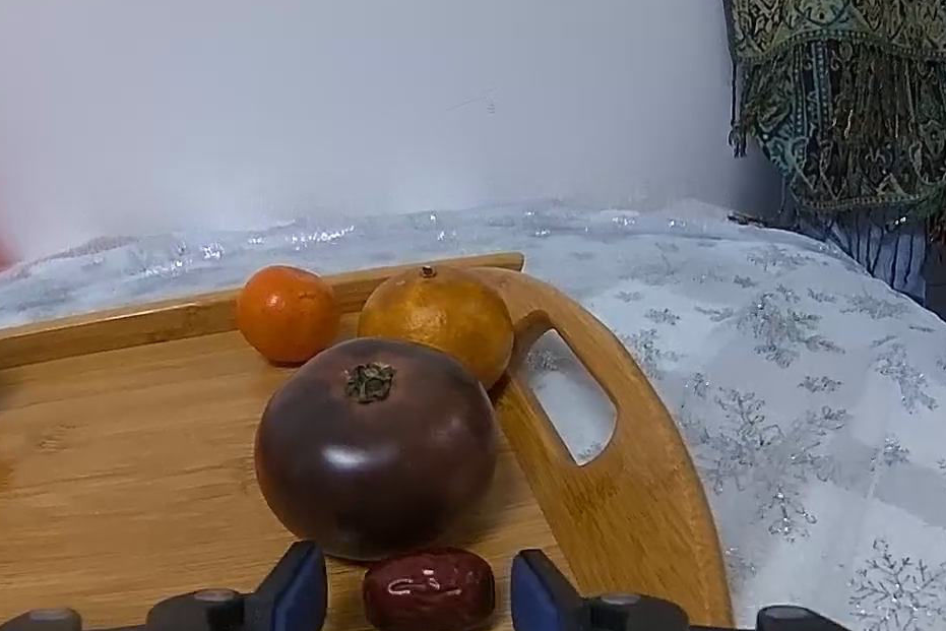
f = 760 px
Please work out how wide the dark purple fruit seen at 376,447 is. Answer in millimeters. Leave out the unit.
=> 62
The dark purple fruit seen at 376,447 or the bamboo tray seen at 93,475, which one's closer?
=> dark purple fruit
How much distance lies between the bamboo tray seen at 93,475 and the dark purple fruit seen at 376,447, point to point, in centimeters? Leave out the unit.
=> 12.2
